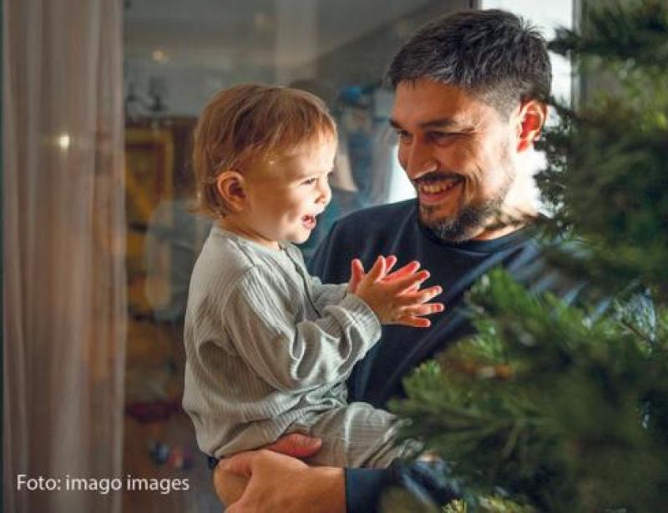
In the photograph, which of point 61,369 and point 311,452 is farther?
point 61,369

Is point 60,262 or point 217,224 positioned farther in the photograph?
point 60,262

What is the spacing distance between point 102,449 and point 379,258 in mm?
1631

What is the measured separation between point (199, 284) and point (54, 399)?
4.89 ft

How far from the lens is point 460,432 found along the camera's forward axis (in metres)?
0.49

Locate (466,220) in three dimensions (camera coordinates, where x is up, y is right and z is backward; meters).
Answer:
(0.05, 0.17, -1.49)

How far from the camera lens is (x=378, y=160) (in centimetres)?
275

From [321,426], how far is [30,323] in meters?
1.53

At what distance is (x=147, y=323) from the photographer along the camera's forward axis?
284 cm

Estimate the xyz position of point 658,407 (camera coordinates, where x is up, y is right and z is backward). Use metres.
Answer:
(-0.06, 0.14, -0.48)

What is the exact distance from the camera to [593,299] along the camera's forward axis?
20.0 inches

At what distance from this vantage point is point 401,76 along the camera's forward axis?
5.09ft

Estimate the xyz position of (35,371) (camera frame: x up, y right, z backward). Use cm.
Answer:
(-28, -72, -280)

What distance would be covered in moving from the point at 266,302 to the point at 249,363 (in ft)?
0.25

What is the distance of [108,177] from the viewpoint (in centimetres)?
278

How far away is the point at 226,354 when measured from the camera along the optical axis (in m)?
1.42

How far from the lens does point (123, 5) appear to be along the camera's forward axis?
2787 mm

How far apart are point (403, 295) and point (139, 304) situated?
153 cm

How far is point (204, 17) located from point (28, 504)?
1.27 metres

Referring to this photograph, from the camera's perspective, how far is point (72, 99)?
2.76 metres

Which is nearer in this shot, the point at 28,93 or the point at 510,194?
the point at 510,194
